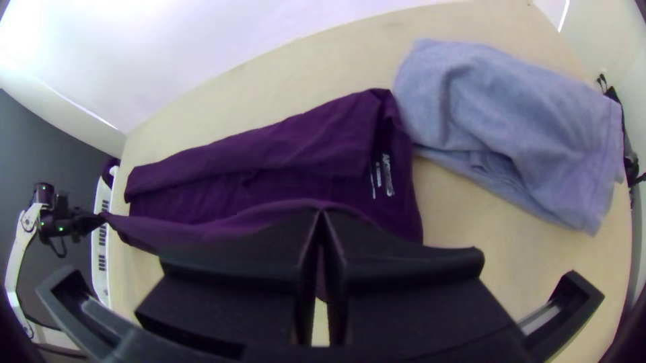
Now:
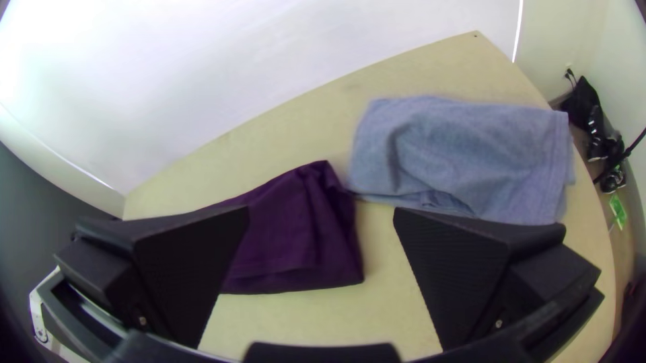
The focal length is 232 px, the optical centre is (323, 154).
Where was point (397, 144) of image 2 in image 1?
[451, 88]
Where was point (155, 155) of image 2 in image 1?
[164, 91]
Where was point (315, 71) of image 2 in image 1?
[351, 9]
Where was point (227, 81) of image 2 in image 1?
[249, 10]
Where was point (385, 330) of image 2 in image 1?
hidden
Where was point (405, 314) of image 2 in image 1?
hidden
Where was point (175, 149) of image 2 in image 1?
[186, 84]
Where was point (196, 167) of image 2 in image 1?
[205, 100]
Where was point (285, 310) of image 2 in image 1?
hidden
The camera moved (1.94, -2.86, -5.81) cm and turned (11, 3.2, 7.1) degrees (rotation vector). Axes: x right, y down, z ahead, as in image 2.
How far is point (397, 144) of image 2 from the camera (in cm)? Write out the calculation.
Match in image 1: (451, 88)
Lens distortion: too large to triangulate
Estimated depth ≈ 27.3 cm
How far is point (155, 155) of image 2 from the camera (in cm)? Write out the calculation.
Match in image 1: (164, 91)
Lens distortion: too large to triangulate
Estimated depth ≈ 69.1 cm
